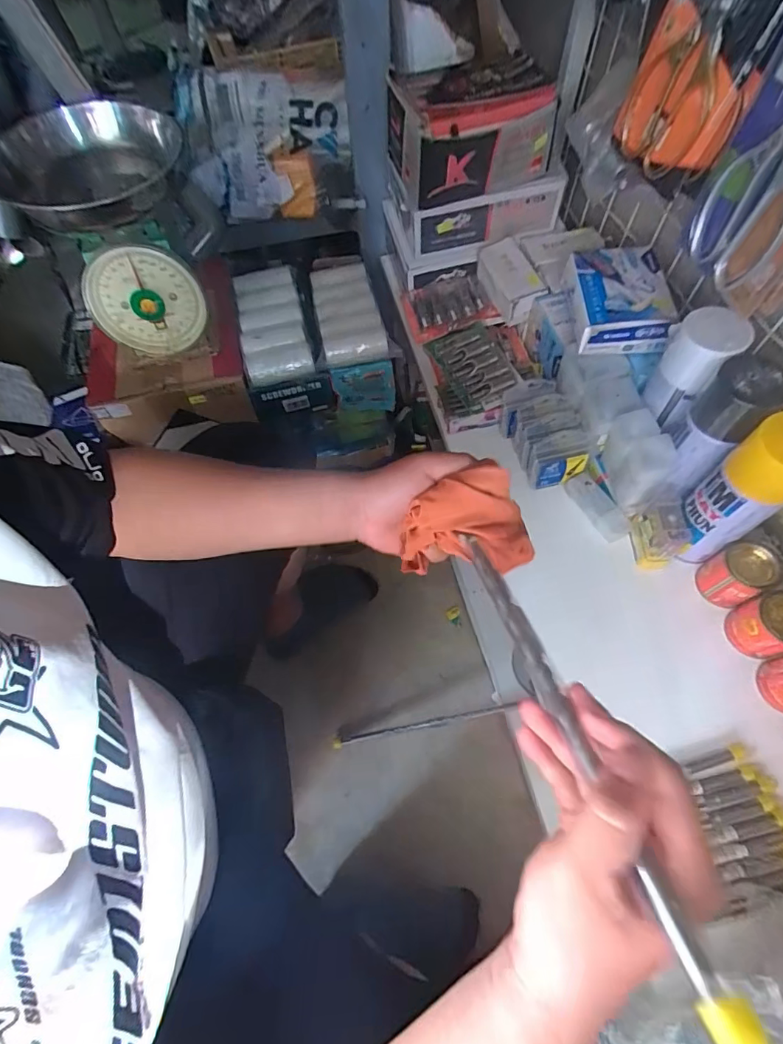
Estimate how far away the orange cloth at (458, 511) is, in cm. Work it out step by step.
Opposite edges: (399, 552), (534, 552)
Physical span ≈ 11.3 cm
Span in pixels = 534 − 399 = 135 px
Focal length ≈ 470 px
Depth = focal length × physical span / span in pixels = 470 × 11.3 / 135 = 39.3 cm
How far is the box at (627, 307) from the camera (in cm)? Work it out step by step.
Opposite edges: (569, 300), (673, 300)
Physical span ≈ 12.7 cm
Span in pixels = 673 − 569 = 104 px
Depth = focal length × physical span / span in pixels = 470 × 12.7 / 104 = 57.4 cm
